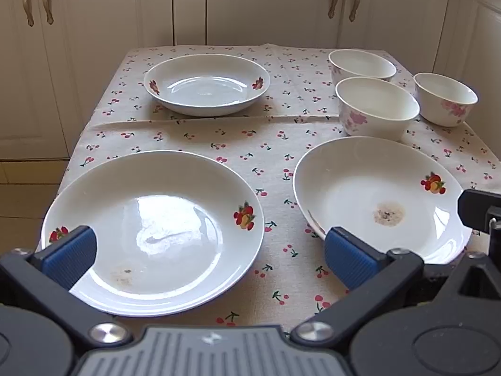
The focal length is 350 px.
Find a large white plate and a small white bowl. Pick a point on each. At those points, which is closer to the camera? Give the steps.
Large white plate: pixel (195, 85), depth ≈ 54.8 cm
Small white bowl: pixel (445, 100), depth ≈ 40.8 cm
Depths: 40.8 < 54.8
Answer: small white bowl
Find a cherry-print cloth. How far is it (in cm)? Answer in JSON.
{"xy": [290, 284], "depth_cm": 25.6}
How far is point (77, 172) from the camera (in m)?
0.373
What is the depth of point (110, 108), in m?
0.495
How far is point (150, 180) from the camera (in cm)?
34.0
